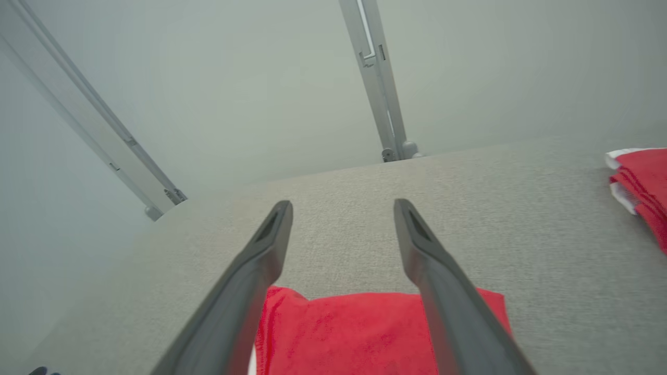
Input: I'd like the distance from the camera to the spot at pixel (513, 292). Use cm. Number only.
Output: 20.4
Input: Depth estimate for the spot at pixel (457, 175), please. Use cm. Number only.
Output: 33.5
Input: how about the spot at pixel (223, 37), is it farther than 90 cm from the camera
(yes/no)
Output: No
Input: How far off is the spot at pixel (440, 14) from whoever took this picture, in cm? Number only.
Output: 46.8
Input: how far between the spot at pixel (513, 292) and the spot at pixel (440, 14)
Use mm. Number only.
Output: 494
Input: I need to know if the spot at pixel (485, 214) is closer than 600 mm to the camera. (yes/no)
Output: Yes
